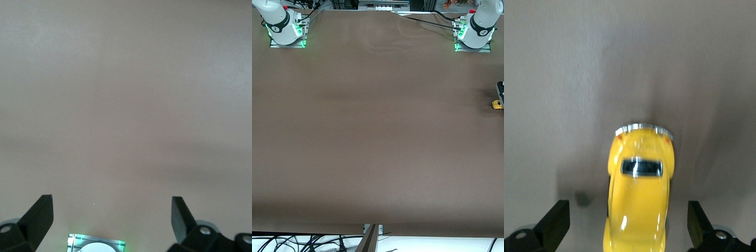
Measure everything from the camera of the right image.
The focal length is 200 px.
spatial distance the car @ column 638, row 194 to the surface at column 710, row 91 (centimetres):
8
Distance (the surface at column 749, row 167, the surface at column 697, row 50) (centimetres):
9
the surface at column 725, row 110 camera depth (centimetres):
14
